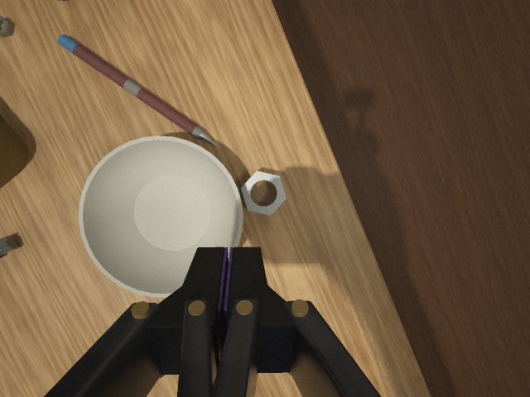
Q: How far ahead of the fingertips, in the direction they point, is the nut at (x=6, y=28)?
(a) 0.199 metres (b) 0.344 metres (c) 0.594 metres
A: (a)
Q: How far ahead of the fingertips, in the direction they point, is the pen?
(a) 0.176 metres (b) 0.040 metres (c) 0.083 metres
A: (a)
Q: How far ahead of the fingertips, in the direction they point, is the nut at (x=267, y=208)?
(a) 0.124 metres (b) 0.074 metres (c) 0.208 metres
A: (a)
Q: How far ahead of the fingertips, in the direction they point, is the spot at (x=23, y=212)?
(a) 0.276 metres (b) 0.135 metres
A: (b)
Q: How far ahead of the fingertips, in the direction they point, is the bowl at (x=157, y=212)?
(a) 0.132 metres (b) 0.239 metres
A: (a)
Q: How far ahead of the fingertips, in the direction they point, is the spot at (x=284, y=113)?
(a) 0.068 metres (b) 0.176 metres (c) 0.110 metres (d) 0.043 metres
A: (b)
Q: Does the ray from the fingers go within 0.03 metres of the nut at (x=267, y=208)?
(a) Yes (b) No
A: (b)
